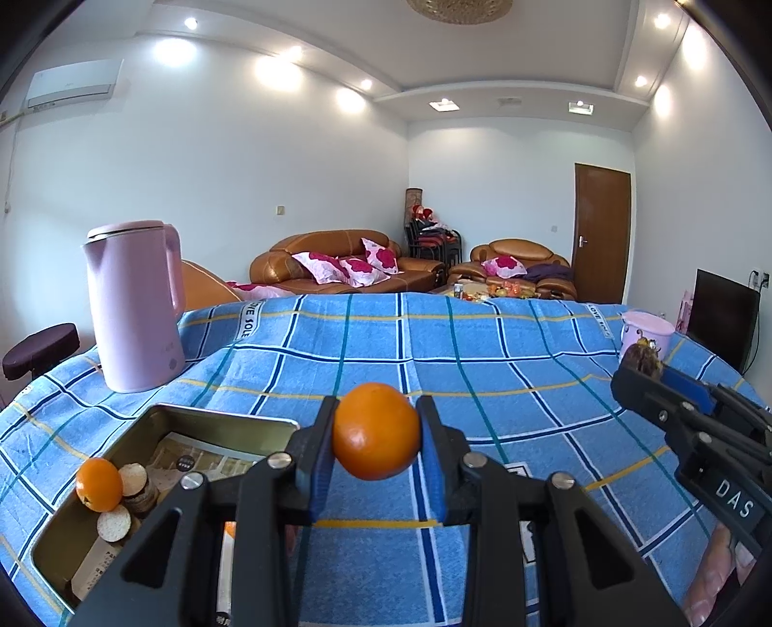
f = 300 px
> Answer farther or closer: relative to the camera, which way must the tall pink kettle move to reach the orange fruit seen at (376, 427)?
closer
> Please say whether the orange fruit seen at (376, 427) is too wide for gripper fingers that open to 0.07 metres.
no
> Which direction, right or left, gets the orange fruit seen at (376, 427) over to the tall pink kettle?
left
> Up or down in the image: which way must the tall pink kettle move to reach the orange fruit seen at (376, 427)?
down
